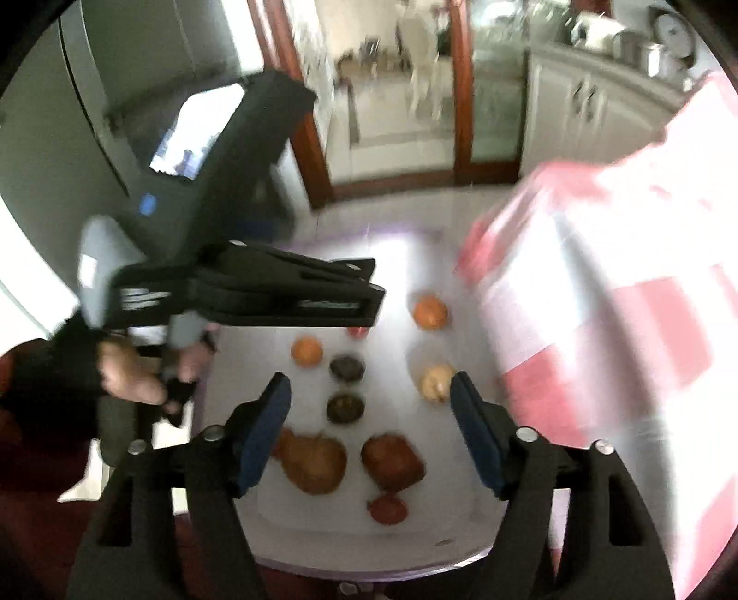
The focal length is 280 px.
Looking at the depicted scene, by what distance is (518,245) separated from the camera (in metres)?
0.14

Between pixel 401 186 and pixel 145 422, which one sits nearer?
pixel 145 422

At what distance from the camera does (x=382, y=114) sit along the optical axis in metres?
2.22

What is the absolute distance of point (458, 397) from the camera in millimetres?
103

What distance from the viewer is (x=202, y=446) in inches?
2.53

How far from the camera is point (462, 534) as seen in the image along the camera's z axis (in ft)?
0.65

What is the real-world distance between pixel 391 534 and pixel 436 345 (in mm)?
222

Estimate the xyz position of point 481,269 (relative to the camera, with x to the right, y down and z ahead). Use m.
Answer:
(0.066, -0.022, 0.161)

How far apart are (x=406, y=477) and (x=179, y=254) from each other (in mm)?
243

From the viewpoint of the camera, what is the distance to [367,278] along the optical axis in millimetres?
146

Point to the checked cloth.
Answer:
[636, 332]

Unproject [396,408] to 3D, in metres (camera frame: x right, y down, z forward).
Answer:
(0.028, 0.112, 0.295)

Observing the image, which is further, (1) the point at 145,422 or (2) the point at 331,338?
(2) the point at 331,338

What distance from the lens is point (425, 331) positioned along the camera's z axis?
0.34 m

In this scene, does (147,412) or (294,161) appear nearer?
(147,412)

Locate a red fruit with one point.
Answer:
(357, 330)

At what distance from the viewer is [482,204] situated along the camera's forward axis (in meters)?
1.21

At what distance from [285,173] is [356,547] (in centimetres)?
135.7

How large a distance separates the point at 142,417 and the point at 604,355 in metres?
0.23
